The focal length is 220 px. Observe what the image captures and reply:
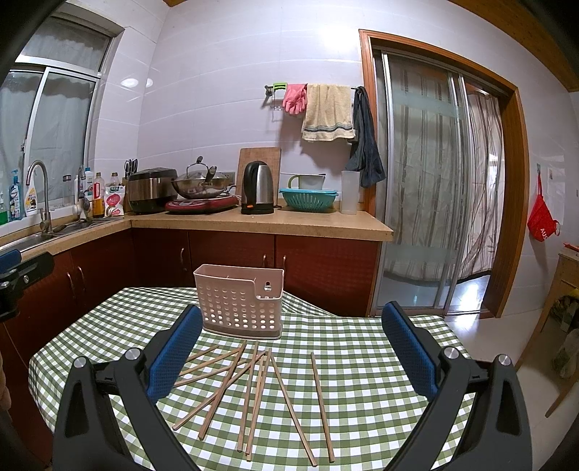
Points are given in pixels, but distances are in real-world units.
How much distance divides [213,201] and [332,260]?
58.0 cm

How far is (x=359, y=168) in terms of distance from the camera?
3.616ft

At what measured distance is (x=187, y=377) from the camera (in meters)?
0.316

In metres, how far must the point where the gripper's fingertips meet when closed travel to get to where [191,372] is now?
0.339

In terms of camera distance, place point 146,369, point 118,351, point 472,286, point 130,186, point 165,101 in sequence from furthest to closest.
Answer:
point 472,286, point 165,101, point 130,186, point 118,351, point 146,369

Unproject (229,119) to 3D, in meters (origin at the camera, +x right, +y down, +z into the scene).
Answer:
(-0.395, -0.796, 1.215)

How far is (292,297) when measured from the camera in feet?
2.381

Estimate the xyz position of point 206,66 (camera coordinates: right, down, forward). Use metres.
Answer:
(-0.612, -1.274, 1.123)

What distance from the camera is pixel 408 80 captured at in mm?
1169

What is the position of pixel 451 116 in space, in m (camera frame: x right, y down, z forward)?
(1.247, -0.998, 1.175)

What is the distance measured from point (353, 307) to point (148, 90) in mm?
2120

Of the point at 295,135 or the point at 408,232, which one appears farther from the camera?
the point at 408,232

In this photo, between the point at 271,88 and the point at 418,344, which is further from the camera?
the point at 271,88

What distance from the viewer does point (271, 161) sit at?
1.217 metres

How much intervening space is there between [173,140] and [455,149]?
207.4cm

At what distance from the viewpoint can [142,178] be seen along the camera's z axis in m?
0.912

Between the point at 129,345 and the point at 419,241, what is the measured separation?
5.770 feet

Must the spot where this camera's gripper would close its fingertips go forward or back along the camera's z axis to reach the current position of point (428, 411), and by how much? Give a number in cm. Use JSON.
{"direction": "back", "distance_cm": 8.7}

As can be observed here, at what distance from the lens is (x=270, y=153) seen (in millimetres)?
1214

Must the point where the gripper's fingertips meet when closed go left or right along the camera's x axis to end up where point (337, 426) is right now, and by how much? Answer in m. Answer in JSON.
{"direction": "right", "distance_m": 0.066}

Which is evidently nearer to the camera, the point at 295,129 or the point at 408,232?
the point at 295,129

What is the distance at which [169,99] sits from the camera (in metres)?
1.216

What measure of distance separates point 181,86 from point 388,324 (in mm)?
1831

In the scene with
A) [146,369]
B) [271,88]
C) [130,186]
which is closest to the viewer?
[146,369]

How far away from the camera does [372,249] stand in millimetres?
742

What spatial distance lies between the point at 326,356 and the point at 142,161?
5.883 ft

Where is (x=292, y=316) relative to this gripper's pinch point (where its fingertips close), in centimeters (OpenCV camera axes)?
(0.3, 14.3, 40.9)
